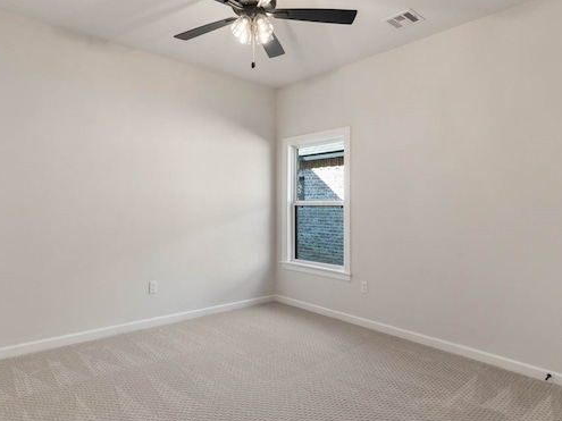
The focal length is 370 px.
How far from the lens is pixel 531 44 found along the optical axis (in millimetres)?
2827

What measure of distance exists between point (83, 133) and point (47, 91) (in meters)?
0.42

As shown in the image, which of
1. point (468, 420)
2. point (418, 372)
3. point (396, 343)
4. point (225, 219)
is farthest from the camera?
point (225, 219)

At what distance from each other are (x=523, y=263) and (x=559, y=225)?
0.36 meters

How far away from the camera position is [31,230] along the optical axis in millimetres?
2956

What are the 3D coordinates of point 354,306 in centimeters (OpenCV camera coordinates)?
(76, 100, 394)

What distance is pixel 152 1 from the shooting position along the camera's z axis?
274 cm

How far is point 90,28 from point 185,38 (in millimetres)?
1196

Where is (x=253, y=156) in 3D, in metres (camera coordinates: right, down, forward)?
(-0.34, -0.67, 4.61)

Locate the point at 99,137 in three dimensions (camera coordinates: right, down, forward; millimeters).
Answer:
(-1670, -667, 3352)

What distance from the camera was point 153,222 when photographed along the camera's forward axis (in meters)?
3.71

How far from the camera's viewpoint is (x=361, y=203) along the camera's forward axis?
3906 mm

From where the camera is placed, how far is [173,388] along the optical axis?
244cm

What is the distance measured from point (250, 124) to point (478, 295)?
3.01 metres

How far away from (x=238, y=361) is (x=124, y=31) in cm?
295

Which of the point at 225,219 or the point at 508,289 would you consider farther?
the point at 225,219

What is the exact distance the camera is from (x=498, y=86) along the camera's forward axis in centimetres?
298

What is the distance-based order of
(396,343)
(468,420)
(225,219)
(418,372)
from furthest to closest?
(225,219)
(396,343)
(418,372)
(468,420)

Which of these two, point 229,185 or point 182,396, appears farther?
point 229,185

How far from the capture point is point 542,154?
2.77 metres

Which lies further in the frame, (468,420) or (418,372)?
(418,372)

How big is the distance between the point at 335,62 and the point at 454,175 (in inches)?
66.2

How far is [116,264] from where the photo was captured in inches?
136
